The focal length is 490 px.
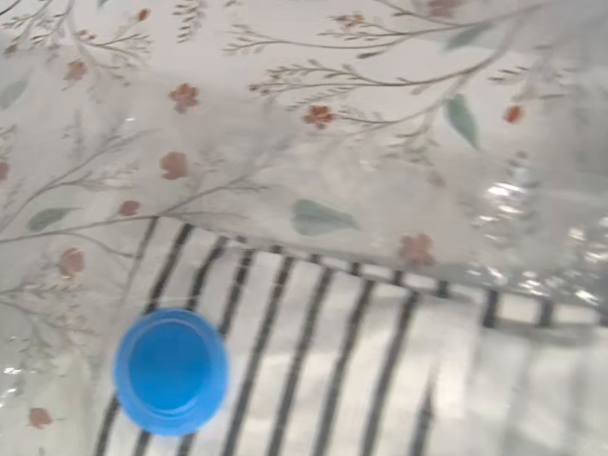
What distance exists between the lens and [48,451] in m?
0.210

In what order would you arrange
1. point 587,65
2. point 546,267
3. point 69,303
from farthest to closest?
point 587,65 → point 546,267 → point 69,303

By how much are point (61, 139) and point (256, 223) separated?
4.79 inches

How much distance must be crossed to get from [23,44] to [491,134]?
268mm

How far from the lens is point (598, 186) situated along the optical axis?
0.912 feet

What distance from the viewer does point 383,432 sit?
0.232 meters

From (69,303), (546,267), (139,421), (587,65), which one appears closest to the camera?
(139,421)

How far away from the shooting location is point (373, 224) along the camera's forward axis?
10.27 inches

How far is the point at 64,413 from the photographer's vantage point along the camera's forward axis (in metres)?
0.216

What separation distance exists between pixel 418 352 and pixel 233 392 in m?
0.084

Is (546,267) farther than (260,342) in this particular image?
Yes

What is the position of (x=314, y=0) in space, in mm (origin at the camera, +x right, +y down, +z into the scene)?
(3, -122, 298)

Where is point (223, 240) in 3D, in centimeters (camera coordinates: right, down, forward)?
(-4.1, 0.6, 25.0)

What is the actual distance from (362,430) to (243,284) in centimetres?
7.9

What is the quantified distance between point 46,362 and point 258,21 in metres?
0.214

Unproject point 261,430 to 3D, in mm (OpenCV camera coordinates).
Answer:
(-20, 86, 225)

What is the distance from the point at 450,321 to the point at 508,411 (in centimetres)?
4.0

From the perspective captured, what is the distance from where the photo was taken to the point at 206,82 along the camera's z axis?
0.277m

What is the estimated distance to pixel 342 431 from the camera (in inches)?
9.05

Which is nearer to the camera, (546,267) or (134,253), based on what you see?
(134,253)

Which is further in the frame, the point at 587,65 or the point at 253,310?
the point at 587,65

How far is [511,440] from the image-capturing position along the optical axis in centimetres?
23.8

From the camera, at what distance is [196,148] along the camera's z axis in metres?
0.264
